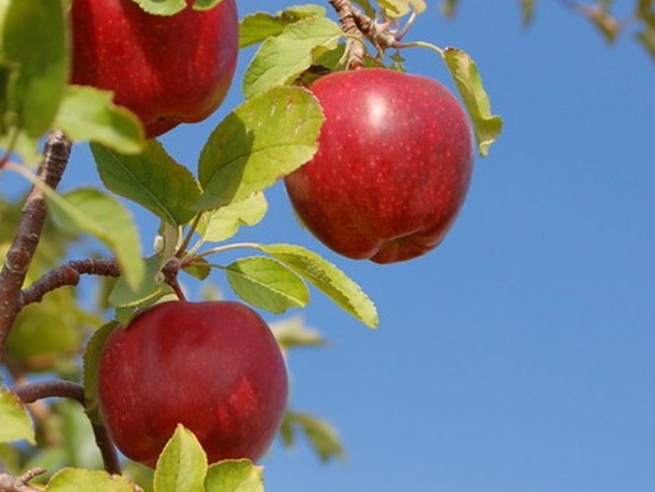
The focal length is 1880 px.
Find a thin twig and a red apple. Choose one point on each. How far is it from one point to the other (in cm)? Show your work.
Thin twig: pixel (11, 283), depth: about 77.9 cm
Red apple: pixel (385, 165), depth: about 84.9 cm
Offset across the image: about 16.4 cm
Depth offset = 84.9 - 77.9 = 7.0 cm
Straight-line distance = sqrt(offset across the image^2 + depth offset^2) = sqrt(16.4^2 + 7.0^2) = 17.8 cm
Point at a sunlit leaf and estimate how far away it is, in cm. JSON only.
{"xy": [259, 145], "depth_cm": 75.1}
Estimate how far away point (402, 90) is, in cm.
86.6
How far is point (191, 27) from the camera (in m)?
0.766
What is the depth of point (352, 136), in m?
0.848
